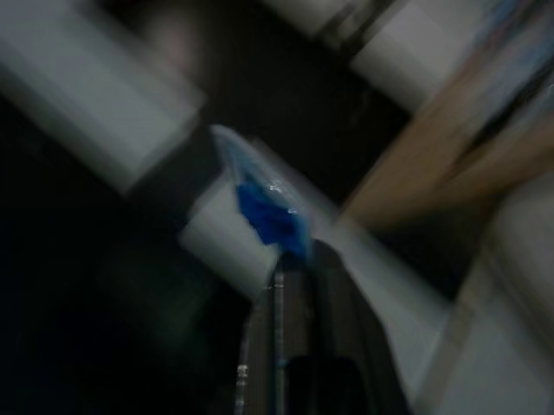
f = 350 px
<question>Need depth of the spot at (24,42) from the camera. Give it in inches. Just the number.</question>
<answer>35.1</answer>
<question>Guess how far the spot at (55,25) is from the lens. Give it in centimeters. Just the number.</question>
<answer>90.8</answer>
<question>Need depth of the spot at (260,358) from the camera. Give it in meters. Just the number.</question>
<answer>0.068</answer>
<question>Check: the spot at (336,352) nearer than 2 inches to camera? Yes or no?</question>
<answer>no</answer>
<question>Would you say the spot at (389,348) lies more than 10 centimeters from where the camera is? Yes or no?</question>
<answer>no</answer>
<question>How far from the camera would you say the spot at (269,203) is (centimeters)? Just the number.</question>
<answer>10.7</answer>
